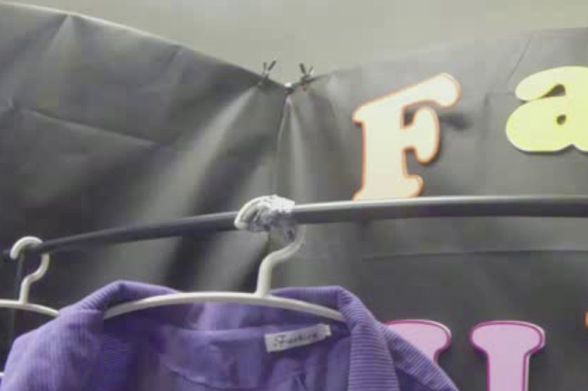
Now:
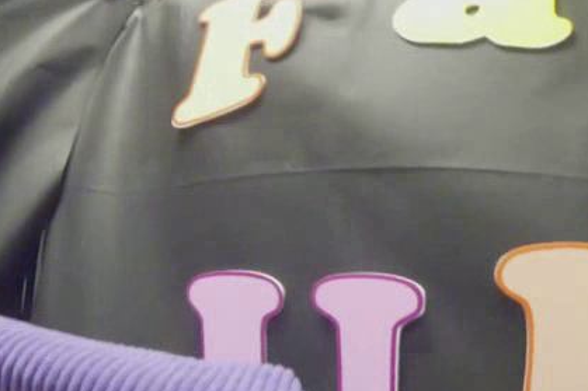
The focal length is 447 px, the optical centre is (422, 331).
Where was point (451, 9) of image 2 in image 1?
[546, 119]
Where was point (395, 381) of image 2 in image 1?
[525, 390]
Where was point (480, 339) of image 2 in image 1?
[579, 361]
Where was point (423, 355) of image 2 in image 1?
[543, 372]
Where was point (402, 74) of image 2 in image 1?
[519, 178]
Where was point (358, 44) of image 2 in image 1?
[484, 151]
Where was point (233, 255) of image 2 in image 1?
[412, 308]
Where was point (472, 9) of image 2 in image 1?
[561, 118]
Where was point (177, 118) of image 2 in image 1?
[355, 206]
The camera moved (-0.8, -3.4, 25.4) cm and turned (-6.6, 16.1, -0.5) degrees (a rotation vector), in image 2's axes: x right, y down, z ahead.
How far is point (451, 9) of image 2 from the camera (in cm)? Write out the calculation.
In image 1: (546, 119)
Lens distortion: too large to triangulate
Depth ~ 48.2 cm
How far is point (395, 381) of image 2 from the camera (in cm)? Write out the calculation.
In image 1: (525, 390)
Lens distortion: too large to triangulate
Depth ~ 45.3 cm
